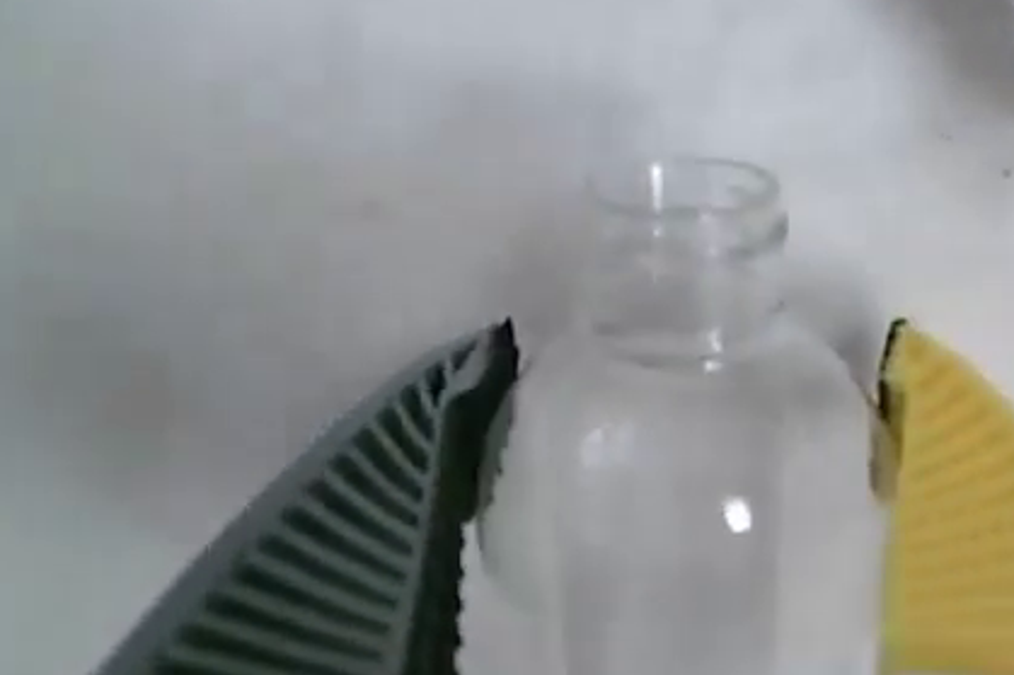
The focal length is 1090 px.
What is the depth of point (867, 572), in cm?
10.3
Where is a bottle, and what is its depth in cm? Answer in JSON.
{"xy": [686, 523], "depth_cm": 10.2}
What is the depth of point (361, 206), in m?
0.126
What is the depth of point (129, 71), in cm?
12.3
